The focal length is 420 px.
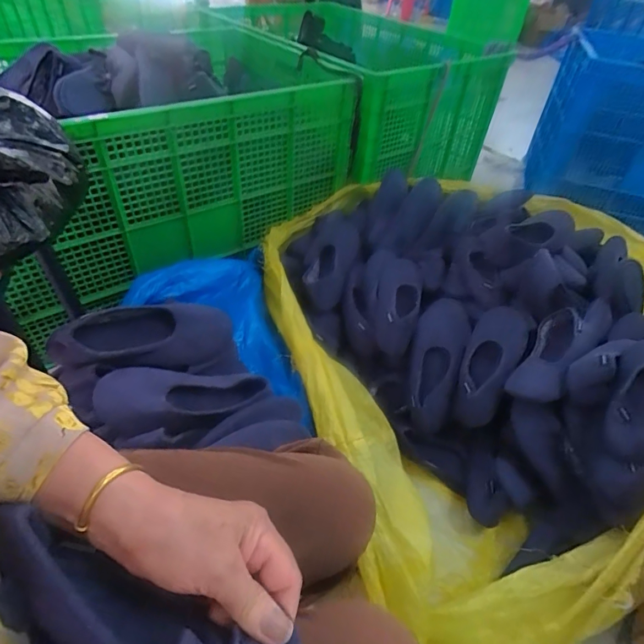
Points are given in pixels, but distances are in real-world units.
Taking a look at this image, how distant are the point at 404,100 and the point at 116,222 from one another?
2.609ft

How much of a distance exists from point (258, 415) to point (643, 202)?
1.622 m

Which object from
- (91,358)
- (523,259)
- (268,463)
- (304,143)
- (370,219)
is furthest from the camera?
(370,219)

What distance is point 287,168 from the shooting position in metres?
1.103

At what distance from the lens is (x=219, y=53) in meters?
1.410

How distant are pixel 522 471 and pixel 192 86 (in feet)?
3.434

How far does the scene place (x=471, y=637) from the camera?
607mm

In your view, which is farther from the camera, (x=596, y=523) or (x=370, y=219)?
(x=370, y=219)

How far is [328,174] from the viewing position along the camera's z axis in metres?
1.197

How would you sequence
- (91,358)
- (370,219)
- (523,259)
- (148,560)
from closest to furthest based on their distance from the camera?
(148,560)
(91,358)
(523,259)
(370,219)

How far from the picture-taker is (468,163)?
6.301 ft

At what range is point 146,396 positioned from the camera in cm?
59.0

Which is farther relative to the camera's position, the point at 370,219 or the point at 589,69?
the point at 589,69

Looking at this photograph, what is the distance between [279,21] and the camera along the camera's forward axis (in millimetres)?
1999

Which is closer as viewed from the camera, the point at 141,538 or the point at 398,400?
the point at 141,538

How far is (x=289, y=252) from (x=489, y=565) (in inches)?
35.32

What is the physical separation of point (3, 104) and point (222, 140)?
0.410 meters

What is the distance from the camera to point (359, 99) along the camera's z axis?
3.579ft

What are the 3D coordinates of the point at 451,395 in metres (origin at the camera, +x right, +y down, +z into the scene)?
(0.264, 0.150, 0.862)

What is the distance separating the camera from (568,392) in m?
0.783

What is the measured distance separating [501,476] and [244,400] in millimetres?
545

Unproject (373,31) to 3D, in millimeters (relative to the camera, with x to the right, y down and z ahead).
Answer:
(230, -1300, 1884)

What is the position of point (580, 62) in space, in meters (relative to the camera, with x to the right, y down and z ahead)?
(1.023, -1.027, 1.668)
